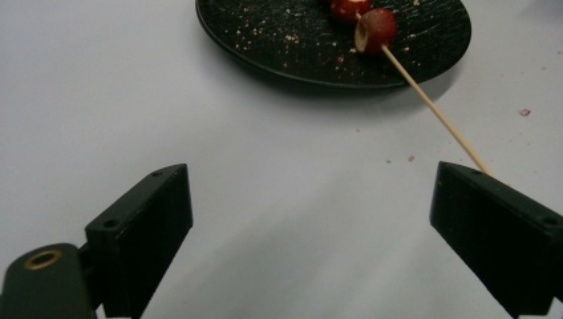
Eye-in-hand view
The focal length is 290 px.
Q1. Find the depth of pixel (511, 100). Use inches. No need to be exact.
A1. around 8 inches

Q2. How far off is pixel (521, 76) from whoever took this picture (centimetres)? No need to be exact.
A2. around 22 centimetres

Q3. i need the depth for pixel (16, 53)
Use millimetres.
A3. around 204 millimetres

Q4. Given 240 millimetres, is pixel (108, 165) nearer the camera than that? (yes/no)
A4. yes

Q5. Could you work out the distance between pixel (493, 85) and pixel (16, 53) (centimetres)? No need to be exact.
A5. around 34 centimetres

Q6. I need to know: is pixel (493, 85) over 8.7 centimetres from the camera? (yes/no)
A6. yes

